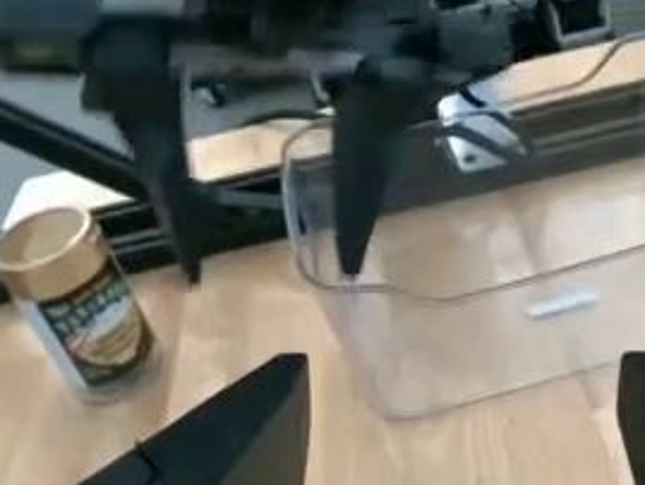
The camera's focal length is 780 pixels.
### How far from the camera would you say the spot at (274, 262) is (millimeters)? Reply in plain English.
Relative to the camera, the spot at (274, 262) sits at a depth of 560 mm.

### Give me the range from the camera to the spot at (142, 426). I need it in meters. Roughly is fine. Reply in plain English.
Seen from the camera, the spot at (142, 426) lies at a depth of 0.46 m.

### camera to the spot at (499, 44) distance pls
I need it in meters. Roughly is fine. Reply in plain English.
Along the camera's viewing axis, the spot at (499, 44) is 0.29 m out.

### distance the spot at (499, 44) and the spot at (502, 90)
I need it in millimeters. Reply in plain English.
The direct distance between the spot at (499, 44) and the spot at (502, 90) works out to 377 mm.

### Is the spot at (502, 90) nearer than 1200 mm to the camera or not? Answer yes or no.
yes

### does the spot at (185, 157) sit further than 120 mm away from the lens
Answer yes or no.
yes

